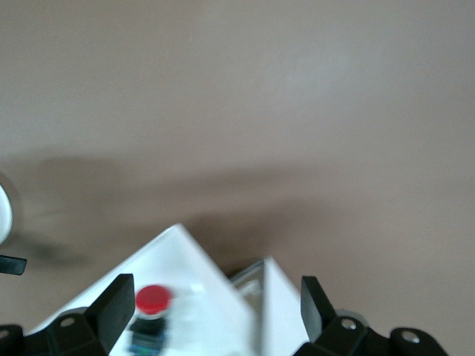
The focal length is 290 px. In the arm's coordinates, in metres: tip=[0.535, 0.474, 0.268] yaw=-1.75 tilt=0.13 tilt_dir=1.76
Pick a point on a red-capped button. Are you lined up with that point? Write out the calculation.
Red-capped button: pixel (154, 298)
Going straight down, the gripper lands at: (252, 190)
Gap right in the picture ≈ -0.092 m
Gap up in the picture ≈ -0.086 m
Picture right, in the arm's axes = (cos(yaw), sin(yaw)) = (cos(-1.75), sin(-1.75)) = (-0.178, -0.984)
Picture up, in the arm's axes = (-sin(yaw), cos(yaw)) = (0.984, -0.178)
Move = gap right · picture right + gap up · picture up = -0.092 · (-0.178, -0.984) + (-0.086) · (0.984, -0.178) = (-0.068, 0.106) m
New position = tip + move = (0.535, 0.474) + (-0.068, 0.106) = (0.467, 0.580) m
Length of the move = √((-0.068)² + 0.106²) = 0.126 m
Lined up (within 0.02 m)? 0.126 ≥ 0.02, so no
